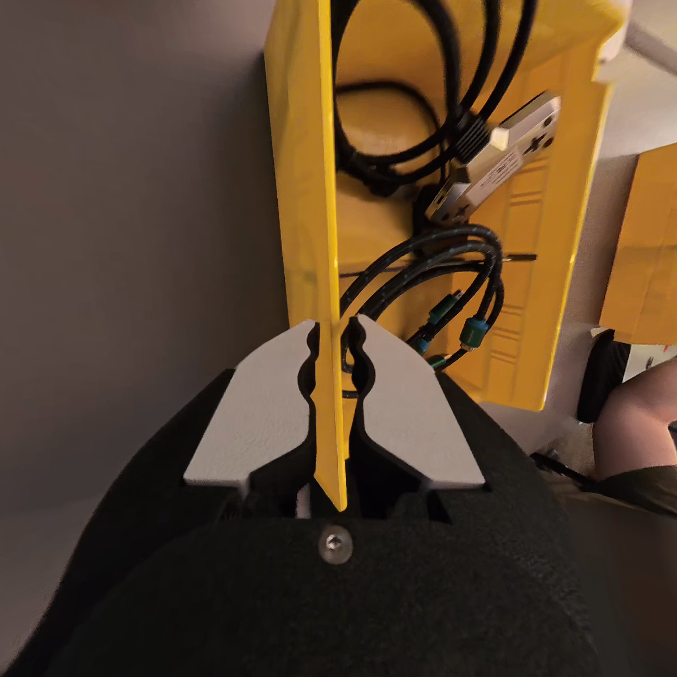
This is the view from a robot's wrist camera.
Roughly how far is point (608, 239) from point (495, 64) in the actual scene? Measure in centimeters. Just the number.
40.6
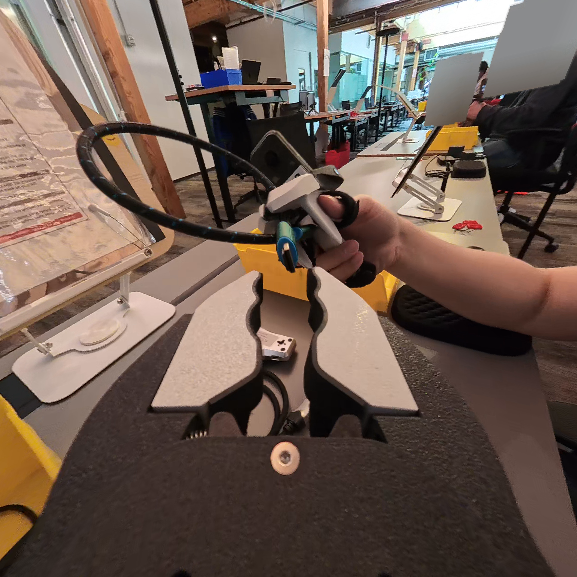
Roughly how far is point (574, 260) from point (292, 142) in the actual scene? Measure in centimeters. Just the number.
204.1
